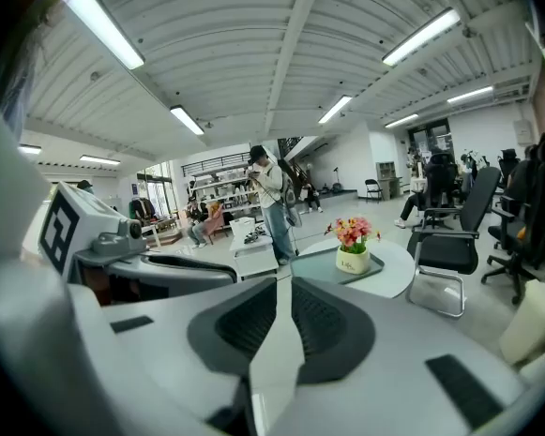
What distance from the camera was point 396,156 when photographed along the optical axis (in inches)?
140.60

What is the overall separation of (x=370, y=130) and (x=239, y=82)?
164.89 inches

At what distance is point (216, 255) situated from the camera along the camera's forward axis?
2571 millimetres

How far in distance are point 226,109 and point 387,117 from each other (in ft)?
16.110

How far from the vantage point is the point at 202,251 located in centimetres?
282.0

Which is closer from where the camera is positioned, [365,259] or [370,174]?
[365,259]

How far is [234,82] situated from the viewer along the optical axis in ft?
5.639

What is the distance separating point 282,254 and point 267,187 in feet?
2.841

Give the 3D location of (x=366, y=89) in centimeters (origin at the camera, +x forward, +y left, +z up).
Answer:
(196.2, -198.1, 272.8)

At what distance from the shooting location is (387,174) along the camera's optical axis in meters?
3.720

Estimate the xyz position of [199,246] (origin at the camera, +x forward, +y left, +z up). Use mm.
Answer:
(3113, 1696, -666)

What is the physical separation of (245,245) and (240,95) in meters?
2.642

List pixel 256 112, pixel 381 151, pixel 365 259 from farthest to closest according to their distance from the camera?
pixel 381 151
pixel 256 112
pixel 365 259

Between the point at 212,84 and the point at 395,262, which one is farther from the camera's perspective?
the point at 212,84

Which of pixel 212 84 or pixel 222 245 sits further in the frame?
pixel 222 245

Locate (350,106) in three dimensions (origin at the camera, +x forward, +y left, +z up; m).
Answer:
(2.654, -1.939, 2.796)

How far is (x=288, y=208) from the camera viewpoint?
5.662ft

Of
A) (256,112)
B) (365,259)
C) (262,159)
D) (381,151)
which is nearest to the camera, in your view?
(365,259)

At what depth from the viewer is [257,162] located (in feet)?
4.973

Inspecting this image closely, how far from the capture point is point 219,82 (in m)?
1.613

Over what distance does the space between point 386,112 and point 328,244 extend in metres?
5.091

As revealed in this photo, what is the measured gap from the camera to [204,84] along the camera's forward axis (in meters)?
1.589

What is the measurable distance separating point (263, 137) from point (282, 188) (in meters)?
3.292
